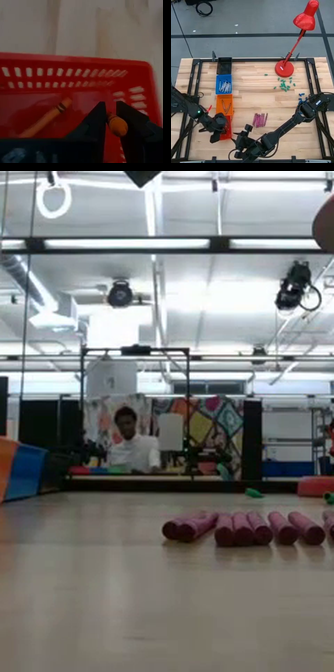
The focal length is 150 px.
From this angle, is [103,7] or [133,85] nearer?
[133,85]

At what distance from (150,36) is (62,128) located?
185mm

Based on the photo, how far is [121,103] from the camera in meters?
0.098

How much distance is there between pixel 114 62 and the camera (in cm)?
11.7

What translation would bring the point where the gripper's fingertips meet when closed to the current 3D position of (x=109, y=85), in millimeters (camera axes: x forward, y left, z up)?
(51, -7, 15)

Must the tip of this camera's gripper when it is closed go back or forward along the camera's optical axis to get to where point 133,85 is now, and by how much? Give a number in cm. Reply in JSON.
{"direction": "forward", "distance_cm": 2.9}

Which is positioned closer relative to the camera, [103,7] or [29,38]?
[29,38]

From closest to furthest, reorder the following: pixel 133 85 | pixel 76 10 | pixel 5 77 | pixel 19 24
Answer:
pixel 5 77 → pixel 133 85 → pixel 19 24 → pixel 76 10

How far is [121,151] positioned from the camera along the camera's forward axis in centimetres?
15.0

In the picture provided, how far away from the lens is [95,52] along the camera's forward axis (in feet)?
0.583

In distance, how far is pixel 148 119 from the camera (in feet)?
0.228

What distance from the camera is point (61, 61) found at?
0.104 meters

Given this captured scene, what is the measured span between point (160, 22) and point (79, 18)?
0.144 meters

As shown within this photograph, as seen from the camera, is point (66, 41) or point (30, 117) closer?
point (30, 117)

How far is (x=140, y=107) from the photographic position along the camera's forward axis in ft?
0.425

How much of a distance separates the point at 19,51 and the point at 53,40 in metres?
0.037

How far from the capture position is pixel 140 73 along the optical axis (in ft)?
0.422

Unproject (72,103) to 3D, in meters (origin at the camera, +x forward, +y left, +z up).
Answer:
(0.153, 0.009, -0.023)

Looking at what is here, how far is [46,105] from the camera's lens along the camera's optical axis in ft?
0.476

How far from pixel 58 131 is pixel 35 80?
5.4 cm

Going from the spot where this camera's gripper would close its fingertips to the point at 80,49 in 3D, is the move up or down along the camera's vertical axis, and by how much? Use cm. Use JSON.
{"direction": "up", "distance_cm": 5.8}

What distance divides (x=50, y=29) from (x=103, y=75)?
0.081 meters

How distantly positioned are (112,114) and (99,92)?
7.7 centimetres

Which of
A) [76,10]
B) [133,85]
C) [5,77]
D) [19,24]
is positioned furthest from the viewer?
[76,10]

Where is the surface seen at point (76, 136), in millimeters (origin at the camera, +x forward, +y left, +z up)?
(58, 2, -22)

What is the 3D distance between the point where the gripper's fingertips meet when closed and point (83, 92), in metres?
0.057

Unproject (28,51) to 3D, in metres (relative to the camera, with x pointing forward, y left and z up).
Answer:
(0.153, 0.052, 0.030)
